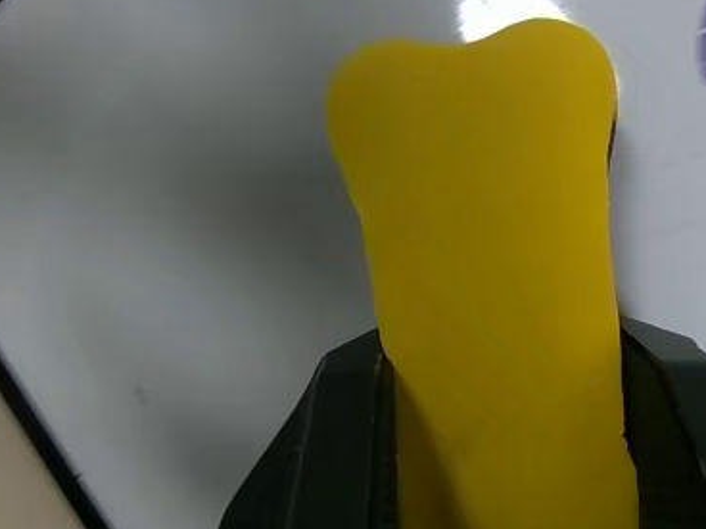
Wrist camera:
Q: Say the depth of the surface at [405, 58].
A: ~8.7 cm
Q: distance camera the surface at [398, 253]
A: ~8.6 cm
Q: Give me the range from the camera to the yellow eraser at pixel [484, 267].
A: ~8.3 cm
Q: the depth at the surface at [281, 367]?
A: ~11.5 cm
Q: Now find how far the surface at [352, 163] is from the yellow eraser at pixel [484, 267].
A: ~2.0 cm
